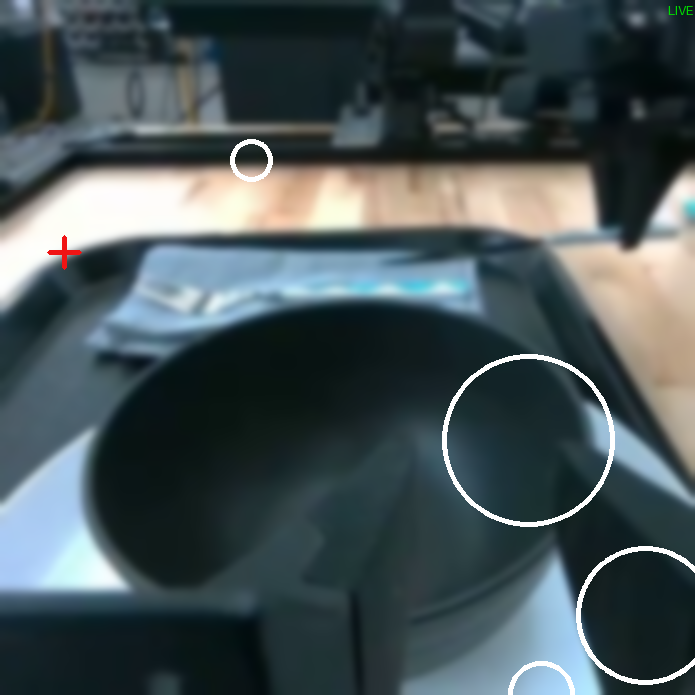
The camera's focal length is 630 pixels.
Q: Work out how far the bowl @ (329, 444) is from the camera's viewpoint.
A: That's 26.3cm.
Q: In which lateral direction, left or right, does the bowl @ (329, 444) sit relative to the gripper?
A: Confirmed: left.
